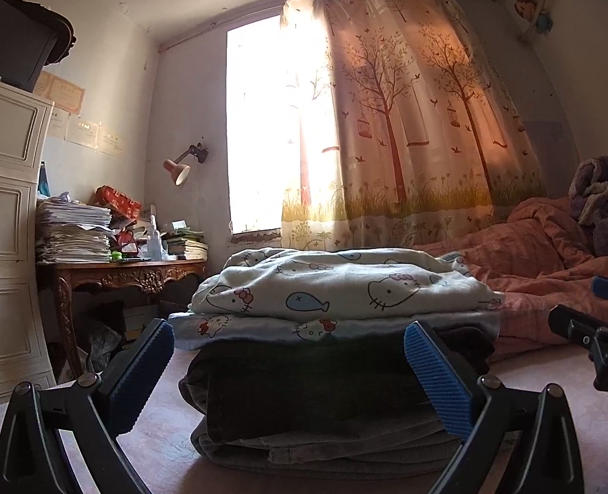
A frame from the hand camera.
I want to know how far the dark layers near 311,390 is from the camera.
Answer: 0.17 m
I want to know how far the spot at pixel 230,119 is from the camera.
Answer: 1.49 m
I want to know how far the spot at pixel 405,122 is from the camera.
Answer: 1.22 m
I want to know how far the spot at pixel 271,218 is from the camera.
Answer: 1.42 m
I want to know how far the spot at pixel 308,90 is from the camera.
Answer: 1.27 m
